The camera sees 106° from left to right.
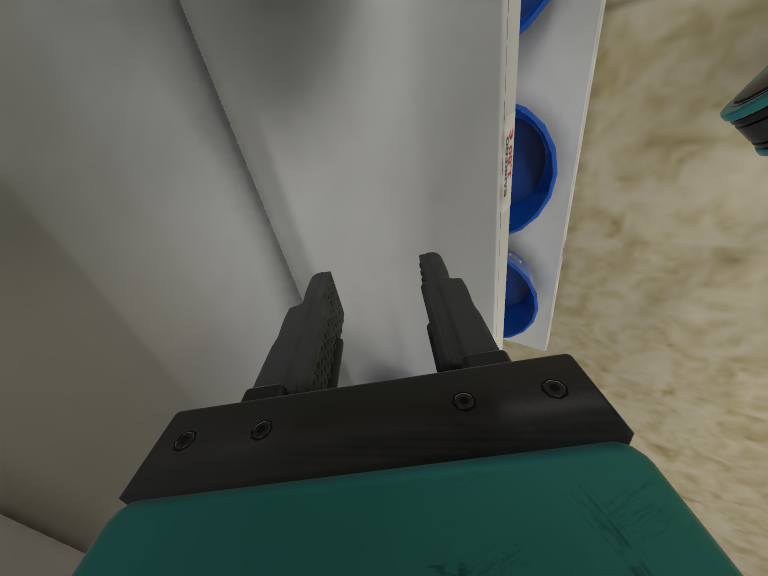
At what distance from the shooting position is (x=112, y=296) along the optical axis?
0.333 meters

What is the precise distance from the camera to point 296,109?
29.9 centimetres

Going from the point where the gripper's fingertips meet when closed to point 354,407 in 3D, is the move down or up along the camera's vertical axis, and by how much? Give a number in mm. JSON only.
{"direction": "down", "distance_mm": 27}

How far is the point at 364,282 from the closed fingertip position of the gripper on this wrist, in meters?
0.236

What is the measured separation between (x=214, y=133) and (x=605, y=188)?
78.7 centimetres

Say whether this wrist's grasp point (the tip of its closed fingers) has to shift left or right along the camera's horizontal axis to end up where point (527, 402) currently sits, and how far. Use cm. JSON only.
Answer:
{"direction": "right", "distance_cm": 3.0}

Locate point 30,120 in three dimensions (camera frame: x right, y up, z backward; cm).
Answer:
(-32.3, 15.3, -26.3)

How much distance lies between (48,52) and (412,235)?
0.375 metres

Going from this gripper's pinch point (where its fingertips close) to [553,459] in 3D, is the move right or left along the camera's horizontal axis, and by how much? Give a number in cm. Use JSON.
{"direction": "right", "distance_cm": 2.9}

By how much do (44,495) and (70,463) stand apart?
35 millimetres

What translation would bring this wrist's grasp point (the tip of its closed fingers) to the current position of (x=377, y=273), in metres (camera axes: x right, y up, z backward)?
(-0.006, 0.017, -0.208)

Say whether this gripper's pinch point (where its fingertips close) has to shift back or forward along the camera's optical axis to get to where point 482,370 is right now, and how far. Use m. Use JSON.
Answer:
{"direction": "back", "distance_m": 0.089}

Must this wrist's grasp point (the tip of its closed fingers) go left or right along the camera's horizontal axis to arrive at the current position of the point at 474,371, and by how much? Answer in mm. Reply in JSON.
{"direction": "right", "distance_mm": 23}

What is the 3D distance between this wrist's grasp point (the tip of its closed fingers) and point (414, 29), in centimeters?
18.4

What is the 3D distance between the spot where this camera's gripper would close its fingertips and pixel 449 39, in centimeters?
17.3

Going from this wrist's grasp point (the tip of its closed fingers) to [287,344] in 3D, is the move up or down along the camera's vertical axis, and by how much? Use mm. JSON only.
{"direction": "down", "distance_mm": 21}

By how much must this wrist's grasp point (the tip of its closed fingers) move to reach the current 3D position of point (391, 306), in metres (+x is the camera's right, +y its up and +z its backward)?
(0.012, -0.026, -0.227)

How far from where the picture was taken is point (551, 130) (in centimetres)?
53.7

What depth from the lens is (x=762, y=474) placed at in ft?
2.599

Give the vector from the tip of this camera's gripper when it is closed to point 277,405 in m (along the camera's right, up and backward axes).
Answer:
(-0.022, -0.028, 0.087)
